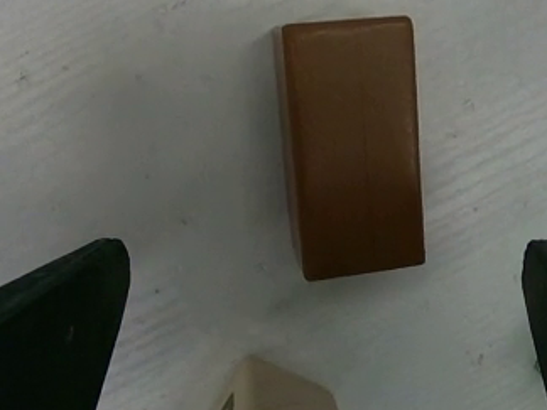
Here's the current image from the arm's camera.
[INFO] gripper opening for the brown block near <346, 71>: 0.032 meters
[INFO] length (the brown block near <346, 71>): 0.060 meters
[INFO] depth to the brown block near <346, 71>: 0.151 meters
